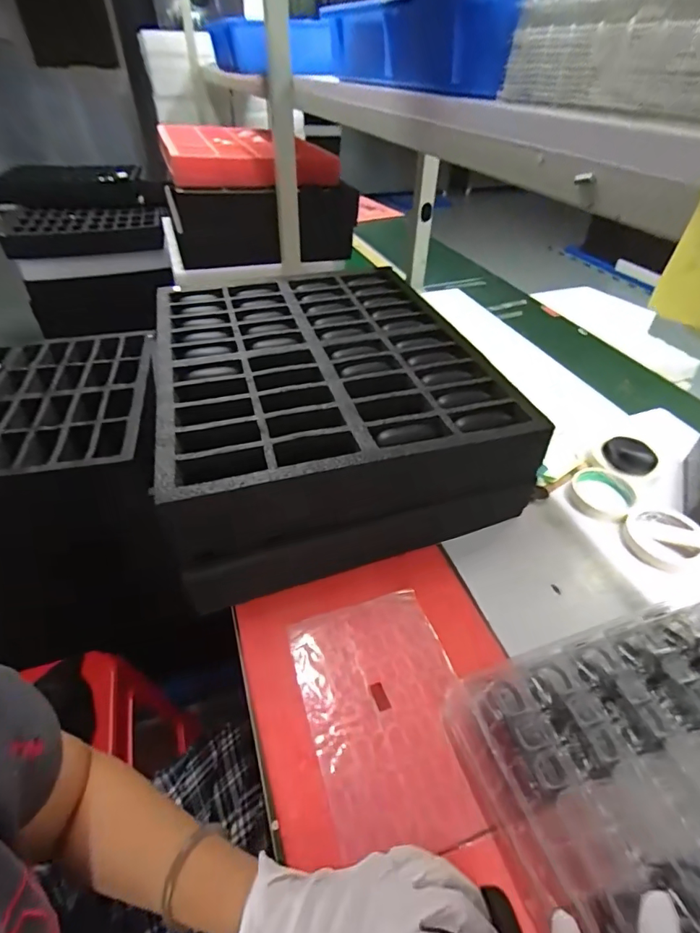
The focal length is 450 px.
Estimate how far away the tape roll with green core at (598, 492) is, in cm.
64.8
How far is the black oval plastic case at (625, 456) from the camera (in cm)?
67.3
